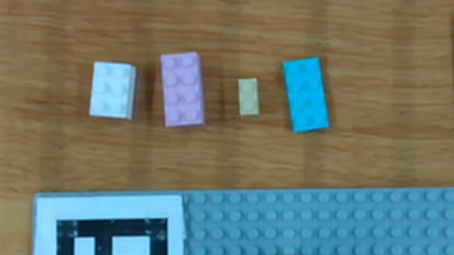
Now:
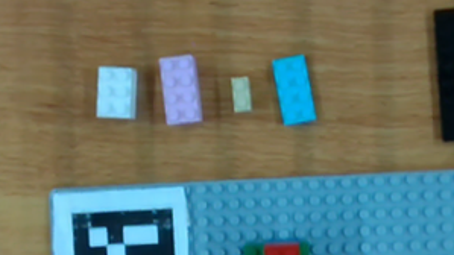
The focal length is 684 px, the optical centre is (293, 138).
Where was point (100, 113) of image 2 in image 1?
[94, 111]
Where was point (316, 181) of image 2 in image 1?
[327, 194]
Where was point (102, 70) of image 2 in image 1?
[98, 66]
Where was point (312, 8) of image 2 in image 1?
[328, 7]
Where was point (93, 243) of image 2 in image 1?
[78, 254]
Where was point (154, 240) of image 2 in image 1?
[145, 253]
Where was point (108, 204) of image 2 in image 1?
[97, 211]
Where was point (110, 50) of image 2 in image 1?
[107, 45]
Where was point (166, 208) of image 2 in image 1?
[160, 218]
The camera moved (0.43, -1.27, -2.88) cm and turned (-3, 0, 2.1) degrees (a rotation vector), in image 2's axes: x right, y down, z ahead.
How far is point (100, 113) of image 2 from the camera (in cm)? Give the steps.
Same point in image 1: (94, 111)
Lens distortion: small
Without the rotation = (94, 111) rotated by (3, 0, -2.1) degrees = (92, 82)
Disparity in y = 82 − 113 = -31 px
Pixels from centre = 82 − 138 = -56 px
Depth = (focal length × move down − pixels from centre × move ahead) / disparity = (684 × (-1.27) − (-56) × (-2.88)) / (-31) = (-868.68 − 161.28) / (-31) = -1029.96 / (-31) = 33.2 cm
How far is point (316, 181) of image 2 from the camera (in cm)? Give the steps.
Same point in image 1: (327, 194)
Lens distortion: small
Without the rotation = (327, 194) rotated by (3, 0, -2.1) degrees = (328, 157)
Disparity in y = 157 − 181 = -24 px
Pixels from centre = 157 − 138 = 19 px
Depth = (focal length × move down − pixels from centre × move ahead) / disparity = (684 × (-1.27) − 19 × (-2.88)) / (-24) = (-868.68 − (-54.72)) / (-24) = -813.96 / (-24) = 33.9 cm
